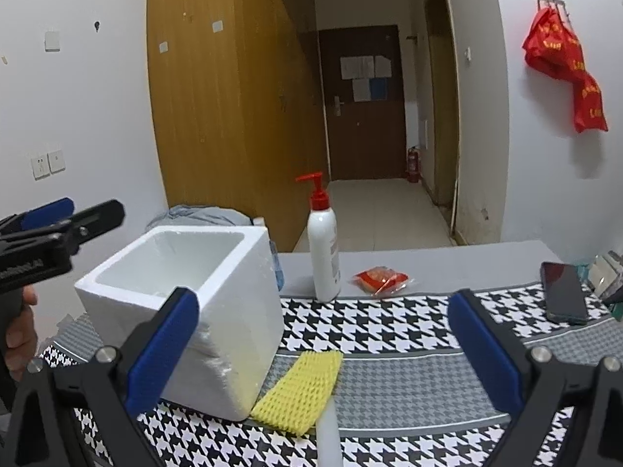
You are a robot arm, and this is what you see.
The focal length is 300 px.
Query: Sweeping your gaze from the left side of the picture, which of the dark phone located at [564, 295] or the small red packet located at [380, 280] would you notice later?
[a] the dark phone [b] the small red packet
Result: a
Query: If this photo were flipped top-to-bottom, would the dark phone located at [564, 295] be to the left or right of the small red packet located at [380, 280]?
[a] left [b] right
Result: b
